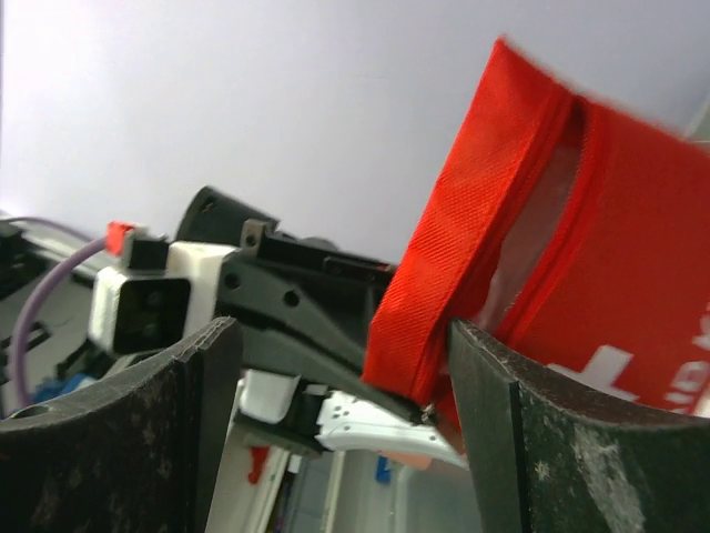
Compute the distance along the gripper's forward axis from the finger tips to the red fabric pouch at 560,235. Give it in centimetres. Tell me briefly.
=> Looks like 0.6 cm.
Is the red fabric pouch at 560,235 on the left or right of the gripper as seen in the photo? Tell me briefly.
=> Looks like right.
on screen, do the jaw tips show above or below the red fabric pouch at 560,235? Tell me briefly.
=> The jaw tips appear below the red fabric pouch at 560,235 in the photo.
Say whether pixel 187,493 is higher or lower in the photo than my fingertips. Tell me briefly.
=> Pixel 187,493 is lower in the photo.
